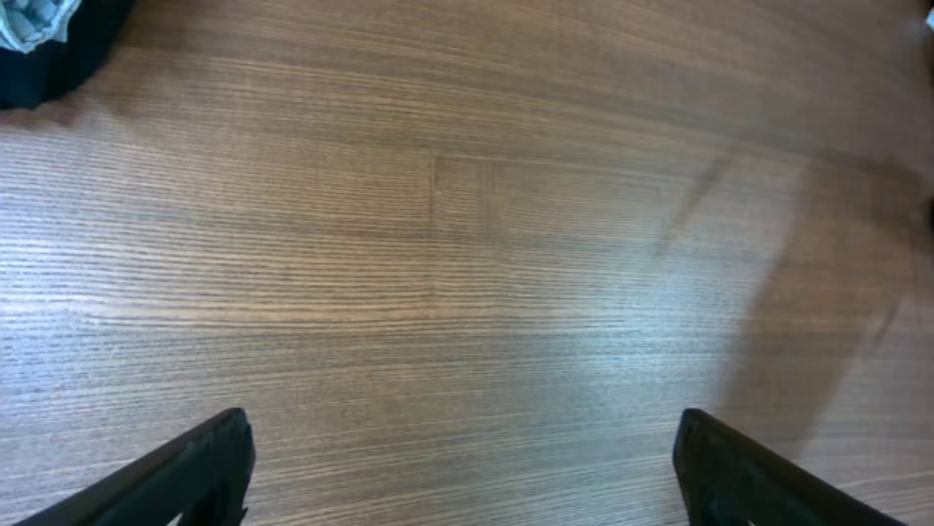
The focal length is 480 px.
Q1. How far forward until the jaws are level with the black garment @ (x=44, y=73) (inches)? Answer in JSON.
A1. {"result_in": 5.3}

Q2. Tell me how much farther the gripper must advance to line up with the white garment @ (x=24, y=31). Use inches. Answer in JSON.
A2. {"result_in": 4.5}

Q3. How far up or down in the gripper frame must the TCP shift to be aligned with the white garment @ (x=24, y=31) (inches)? Answer in JSON. Positive means up.
A3. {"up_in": 2.9}

